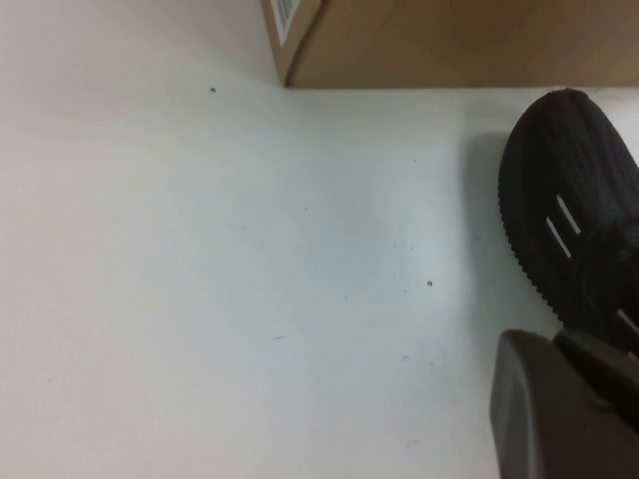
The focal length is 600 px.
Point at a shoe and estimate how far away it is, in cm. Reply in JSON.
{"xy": [569, 172], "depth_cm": 32.7}
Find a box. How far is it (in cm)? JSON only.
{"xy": [331, 44], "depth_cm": 31.4}
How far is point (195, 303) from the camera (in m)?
0.290
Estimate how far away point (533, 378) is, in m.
0.079
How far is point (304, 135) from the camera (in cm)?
34.4
